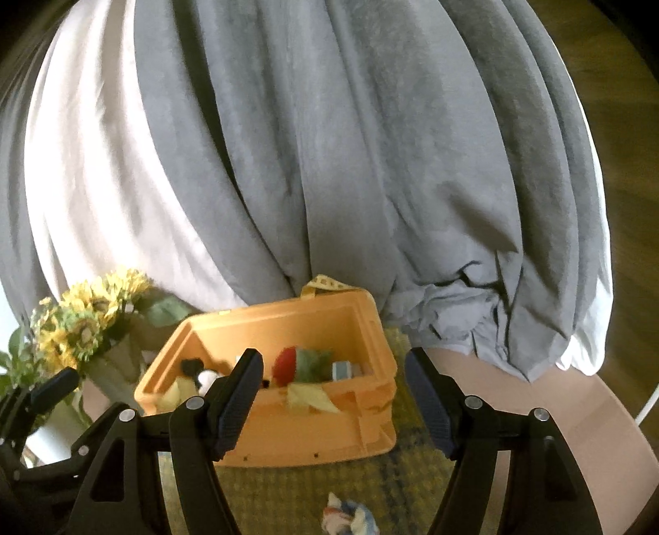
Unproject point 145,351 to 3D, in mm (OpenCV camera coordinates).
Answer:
(-326, 142, 346)

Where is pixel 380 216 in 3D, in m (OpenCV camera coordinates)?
(0.075, -0.076, 0.366)

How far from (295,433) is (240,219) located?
288 mm

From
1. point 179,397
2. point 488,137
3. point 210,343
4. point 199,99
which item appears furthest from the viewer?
point 210,343

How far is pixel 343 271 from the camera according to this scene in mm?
386

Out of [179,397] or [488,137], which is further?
[488,137]

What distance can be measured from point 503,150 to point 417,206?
156 mm

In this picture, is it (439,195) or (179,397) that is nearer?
(179,397)

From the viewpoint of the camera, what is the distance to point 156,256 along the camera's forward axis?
388 mm

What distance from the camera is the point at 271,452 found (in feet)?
0.81

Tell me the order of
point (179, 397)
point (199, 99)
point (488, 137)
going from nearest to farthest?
point (179, 397) → point (488, 137) → point (199, 99)

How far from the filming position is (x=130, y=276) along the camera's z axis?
32.9cm

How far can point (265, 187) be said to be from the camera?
0.34m

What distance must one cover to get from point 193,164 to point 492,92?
1.369ft

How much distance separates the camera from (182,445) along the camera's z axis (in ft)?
0.16

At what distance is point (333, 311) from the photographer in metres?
0.36

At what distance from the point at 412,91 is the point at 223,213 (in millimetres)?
307

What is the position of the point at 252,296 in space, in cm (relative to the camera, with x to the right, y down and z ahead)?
(-13.2, 4.9, 42.3)

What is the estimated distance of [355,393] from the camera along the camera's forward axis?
0.641 ft

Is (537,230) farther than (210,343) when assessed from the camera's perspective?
No

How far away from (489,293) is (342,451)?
34.4cm

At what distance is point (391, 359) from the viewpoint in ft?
0.72

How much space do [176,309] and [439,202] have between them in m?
0.46
